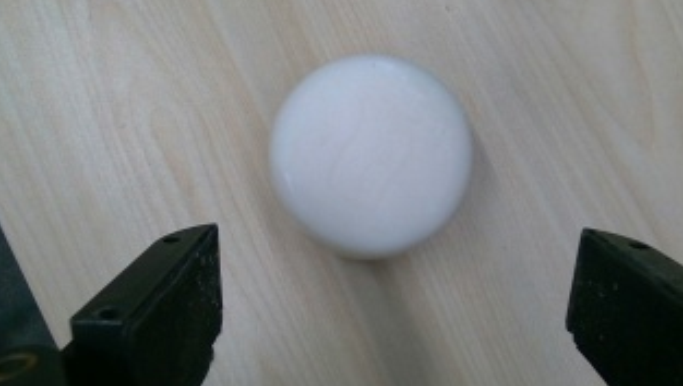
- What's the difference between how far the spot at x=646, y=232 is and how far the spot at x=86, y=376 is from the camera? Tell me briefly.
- 12.0 centimetres, approximately.
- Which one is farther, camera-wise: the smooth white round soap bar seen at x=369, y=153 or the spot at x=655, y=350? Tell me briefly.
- The more distant is the smooth white round soap bar seen at x=369, y=153.
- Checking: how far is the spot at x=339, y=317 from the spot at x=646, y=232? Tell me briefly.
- Estimated: 12.6 centimetres.
